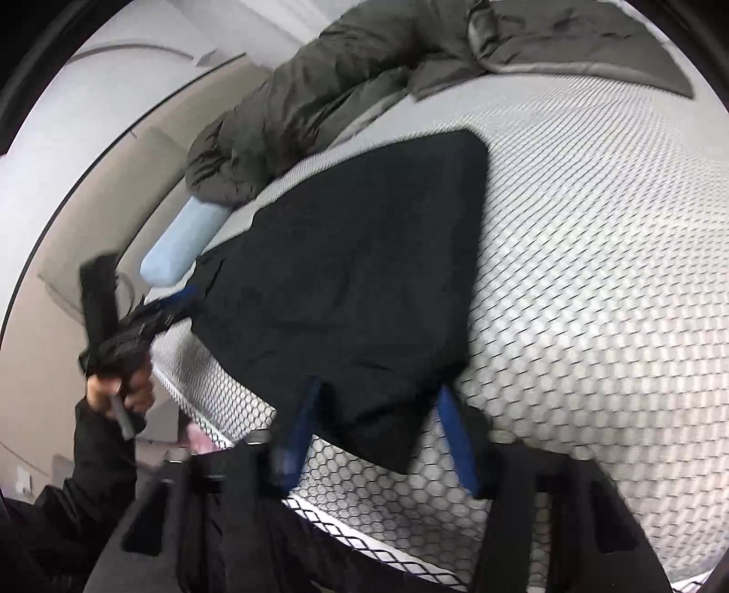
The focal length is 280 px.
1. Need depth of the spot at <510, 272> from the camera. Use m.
Maybe 0.149 meters.
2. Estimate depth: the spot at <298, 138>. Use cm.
It's 64.6 centimeters away.
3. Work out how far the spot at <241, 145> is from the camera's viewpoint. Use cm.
Estimated at 69.1 centimeters.
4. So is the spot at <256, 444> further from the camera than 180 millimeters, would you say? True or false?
false
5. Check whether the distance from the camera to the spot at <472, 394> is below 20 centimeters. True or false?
true
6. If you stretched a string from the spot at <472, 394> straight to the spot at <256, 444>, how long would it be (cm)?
I get 9.7 centimeters.
